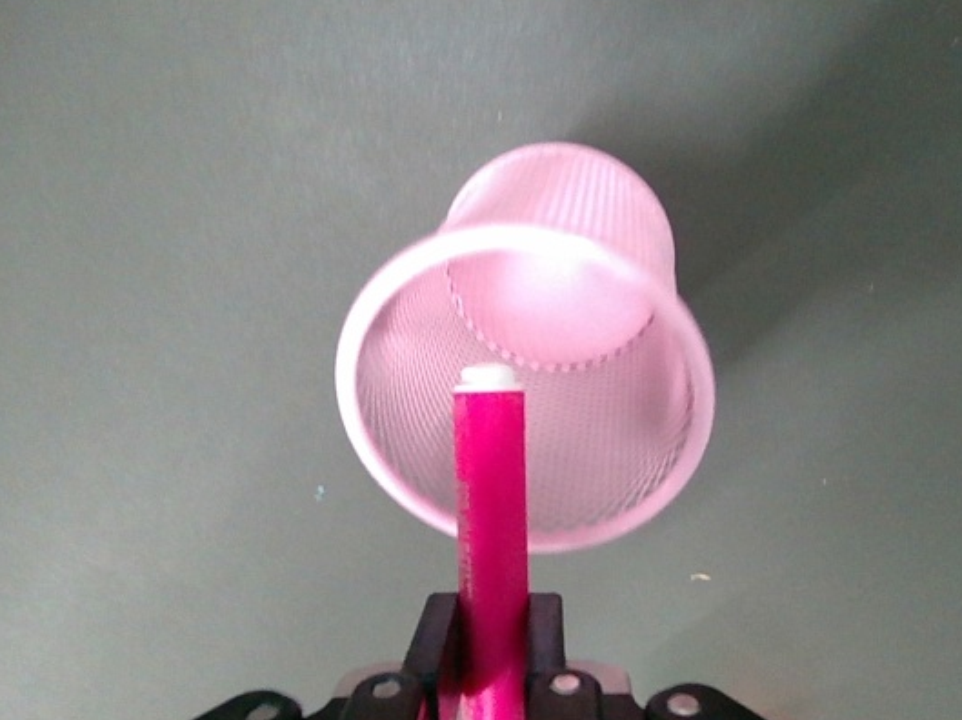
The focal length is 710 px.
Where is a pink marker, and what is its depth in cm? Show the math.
Location: (488, 399)
Endpoints: (461, 596), (528, 594)
Size in pixels = √((528 - 461)² + (596 - 594)²) = 67 px
Actual size ≈ 1.4 cm
Depth = focal length × actual size / size in pixels = 710 × 1.4 / 67 = 14.8 cm
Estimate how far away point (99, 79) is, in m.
0.231
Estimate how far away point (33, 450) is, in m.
0.322
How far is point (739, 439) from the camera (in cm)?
27.8
